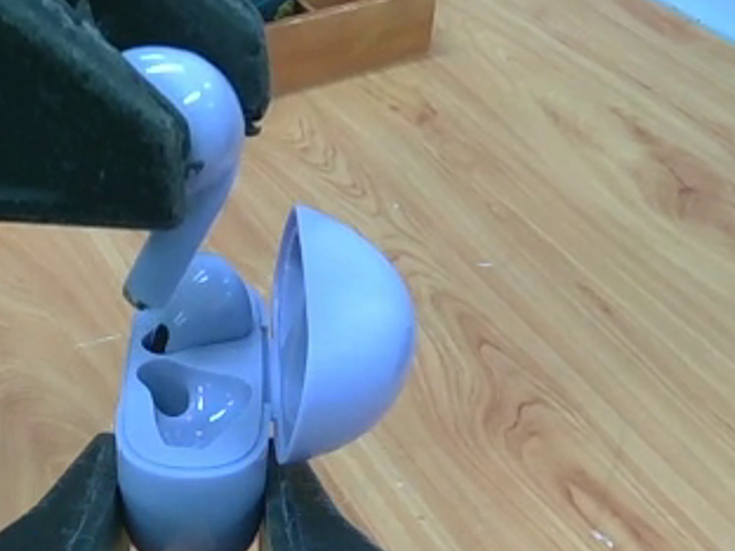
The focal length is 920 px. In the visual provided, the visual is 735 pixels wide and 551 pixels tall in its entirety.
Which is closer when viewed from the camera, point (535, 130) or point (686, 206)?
point (686, 206)

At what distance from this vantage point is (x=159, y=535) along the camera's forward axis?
0.113m

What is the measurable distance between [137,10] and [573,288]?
1.318ft

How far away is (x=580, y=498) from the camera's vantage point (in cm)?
38.1

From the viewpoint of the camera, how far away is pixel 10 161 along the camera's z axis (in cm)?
9.0

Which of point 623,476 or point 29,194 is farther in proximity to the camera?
point 623,476

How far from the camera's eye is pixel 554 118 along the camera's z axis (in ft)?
1.967

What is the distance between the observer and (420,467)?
0.384m

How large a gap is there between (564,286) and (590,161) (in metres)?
0.118

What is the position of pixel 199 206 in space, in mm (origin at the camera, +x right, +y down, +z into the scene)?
(-18, -7, 98)

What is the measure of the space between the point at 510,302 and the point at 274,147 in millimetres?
180

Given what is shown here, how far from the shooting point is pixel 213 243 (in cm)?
48.5

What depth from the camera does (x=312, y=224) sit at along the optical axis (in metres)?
0.128

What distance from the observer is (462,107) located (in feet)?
1.987

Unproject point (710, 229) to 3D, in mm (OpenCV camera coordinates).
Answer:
(182, -24, 524)

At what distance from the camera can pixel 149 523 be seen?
0.112 metres

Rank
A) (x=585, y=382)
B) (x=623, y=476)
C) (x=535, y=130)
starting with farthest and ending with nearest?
(x=535, y=130) → (x=585, y=382) → (x=623, y=476)

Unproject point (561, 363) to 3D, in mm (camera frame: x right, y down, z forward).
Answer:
(88, 41, 438)

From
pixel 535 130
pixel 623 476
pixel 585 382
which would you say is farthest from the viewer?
pixel 535 130

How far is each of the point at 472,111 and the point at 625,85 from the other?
11.0 centimetres

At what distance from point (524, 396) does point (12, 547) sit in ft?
1.137

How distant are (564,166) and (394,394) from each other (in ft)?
1.521

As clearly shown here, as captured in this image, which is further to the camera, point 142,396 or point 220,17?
point 142,396
